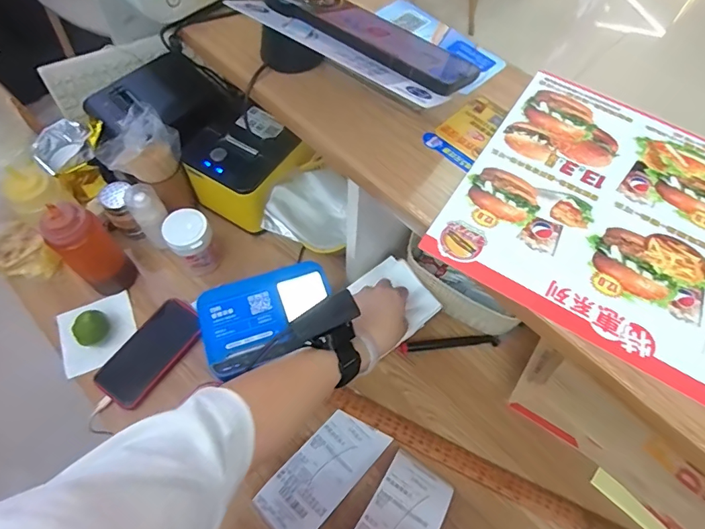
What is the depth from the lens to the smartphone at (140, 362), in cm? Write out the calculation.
Edge pixels: (194, 308), (97, 409)
True size across the line of sight ≈ 20.3 cm
Apparent size = √((194 - 97)² + (409 - 308)²) = 140 px
Focal length ≈ 450 px
Distance = focal length × true size / apparent size = 450 × 20.3 / 140 = 65.2 cm
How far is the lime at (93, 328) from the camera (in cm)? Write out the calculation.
Edge pixels: (71, 328), (110, 328)
True size across the line of sight ≈ 5.6 cm
Apparent size = 110 - 71 = 39 px
Distance = focal length × true size / apparent size = 450 × 5.6 / 39 = 64.6 cm
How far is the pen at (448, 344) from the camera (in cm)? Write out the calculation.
Edge pixels: (399, 347), (499, 339)
True size across the line of sight ≈ 14.5 cm
Apparent size = √((499 - 399)² + (347 - 339)²) = 100 px
Distance = focal length × true size / apparent size = 450 × 14.5 / 100 = 65.2 cm
